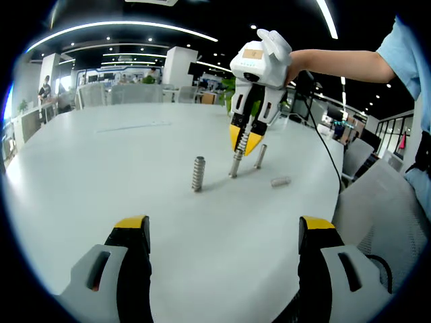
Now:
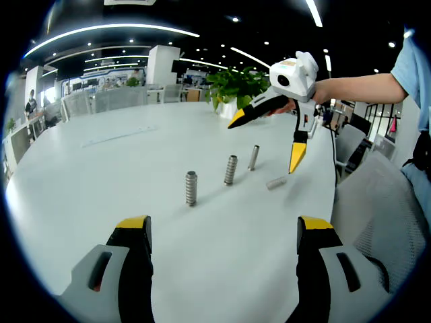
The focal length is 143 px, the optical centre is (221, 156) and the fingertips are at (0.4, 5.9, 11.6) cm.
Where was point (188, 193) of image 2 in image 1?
[195, 178]
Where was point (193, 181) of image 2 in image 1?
[201, 166]
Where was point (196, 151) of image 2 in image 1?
[206, 147]
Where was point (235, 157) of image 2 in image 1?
[241, 150]
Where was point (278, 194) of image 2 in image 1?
[282, 192]
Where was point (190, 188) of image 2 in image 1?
[197, 173]
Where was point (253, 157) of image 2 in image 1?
[260, 156]
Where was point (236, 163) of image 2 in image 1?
[241, 156]
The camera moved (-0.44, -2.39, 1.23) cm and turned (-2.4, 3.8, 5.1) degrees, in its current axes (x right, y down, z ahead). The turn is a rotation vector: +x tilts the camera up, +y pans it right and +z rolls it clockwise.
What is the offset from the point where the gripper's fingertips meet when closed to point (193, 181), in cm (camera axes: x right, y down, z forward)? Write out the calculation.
In image 1: (201, 166)
Lens distortion: small
Corrected for the turn = (201, 166) rotated by (2.4, -3.8, -5.1) degrees = (192, 162)
Disparity in y = 162 - 181 = -19 px
Pixels from centre = 162 - 156 = 6 px
Depth = (focal length × move down - pixels from centre × move ahead) / disparity = (143 × (-2.39) - 6 × 1.23) / (-19) = (-341.77 - 7.38) / (-19) = -349.15 / (-19) = 18.4 cm
Right of the camera = (x - centre x) × depth / focal length = (193 - 221) × 18.4 / 143 = -3.6 cm
Down from the camera = (y - centre y) × depth / focal length = (181 - 156) × 18.4 / 143 = 3.2 cm
From the fingertips = (right, down, depth) - fingertips = (-3.6, 3.2, 18.4) - (0.4, 5.9, 11.6) = (-4.0, -2.7, 6.8) cm
Would closing now pinch that exact spot? no
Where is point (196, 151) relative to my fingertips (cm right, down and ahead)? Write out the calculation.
In image 1: (206, 147)
Lens distortion: small
Corrected for the turn = (206, 147) rotated by (2.4, -3.8, -5.1) degrees = (195, 143)
Disparity in y = 143 - 151 = -8 px, too small to triangulate
Estimated depth ≈ 36.3 cm
Right of the camera = (x - centre x) × depth / focal length = (196 - 221) × 36.3 / 143 = -6.3 cm
Down from the camera = (y - centre y) × depth / focal length = (151 - 156) × 36.3 / 143 = -1.3 cm
From the fingertips = (right, down, depth) - fingertips = (-6.3, -1.3, 36.3) - (0.4, 5.9, 11.6) = (-6.7, -7.2, 24.7) cm
Would closing now pinch that exact spot? no
